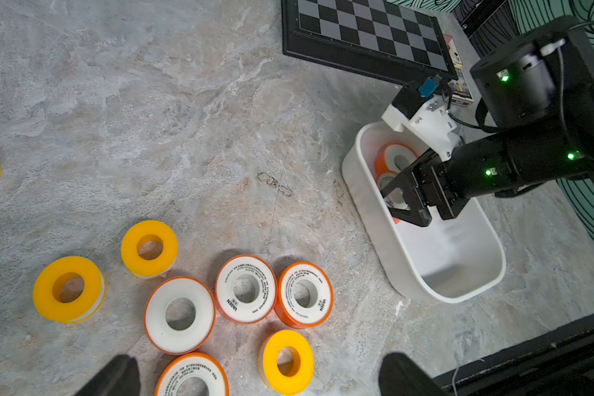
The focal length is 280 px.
1. From the wrist camera view, how far is the yellow spool @ (289, 383) from the fingertips? (in cm) Roughly is fine. Spell it out.
Twenty-four centimetres
2. How far must the fingertips go to be at the shallow white plastic tray @ (441, 262)? (in cm) Roughly is fine. Spell it out.
Forty-three centimetres
